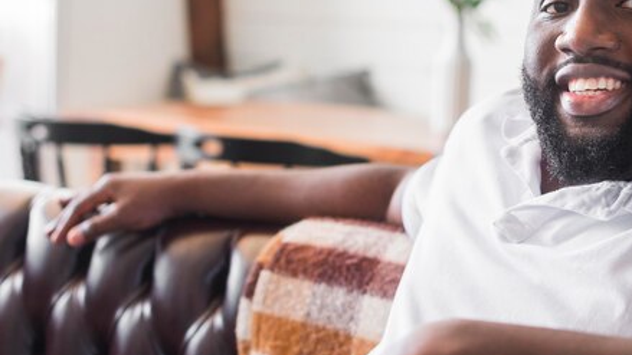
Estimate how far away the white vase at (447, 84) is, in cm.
358.4
